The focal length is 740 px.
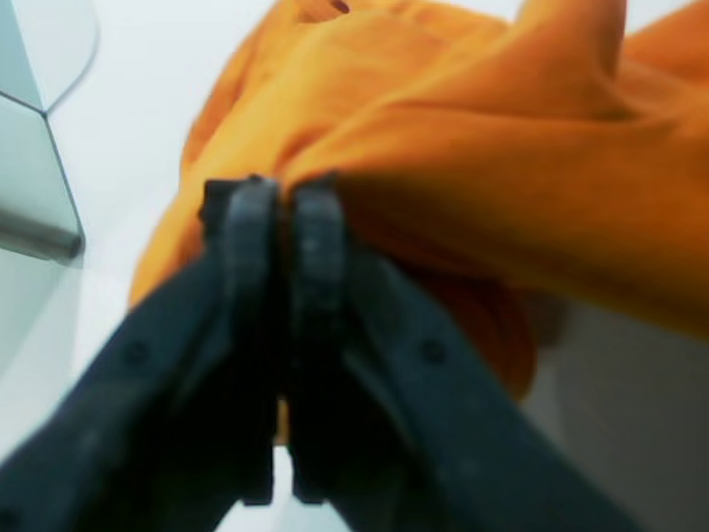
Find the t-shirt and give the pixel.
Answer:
(629, 146)

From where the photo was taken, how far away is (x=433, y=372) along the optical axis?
0.269 ft

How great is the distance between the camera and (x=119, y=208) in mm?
359

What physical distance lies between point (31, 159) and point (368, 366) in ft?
1.103

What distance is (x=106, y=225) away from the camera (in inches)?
14.17

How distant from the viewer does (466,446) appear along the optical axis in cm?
7.1

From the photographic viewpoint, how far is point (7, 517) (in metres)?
0.062

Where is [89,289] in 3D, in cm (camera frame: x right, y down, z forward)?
(-13.1, 1.1, 35.4)

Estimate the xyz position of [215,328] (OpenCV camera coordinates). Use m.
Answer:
(-0.017, 0.008, 0.090)

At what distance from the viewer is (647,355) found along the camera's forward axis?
0.231m

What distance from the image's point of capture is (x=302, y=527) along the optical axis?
28.5cm

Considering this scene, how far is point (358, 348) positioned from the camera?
89 millimetres
